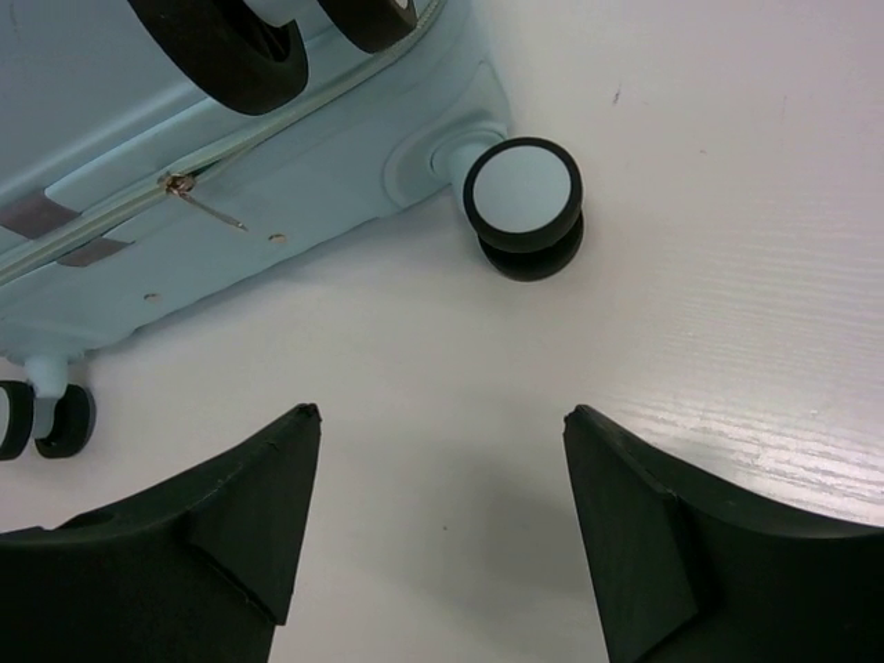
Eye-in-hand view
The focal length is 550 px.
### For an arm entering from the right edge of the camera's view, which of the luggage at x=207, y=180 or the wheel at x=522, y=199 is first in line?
the wheel

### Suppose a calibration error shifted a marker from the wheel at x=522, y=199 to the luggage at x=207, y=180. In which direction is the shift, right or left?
left

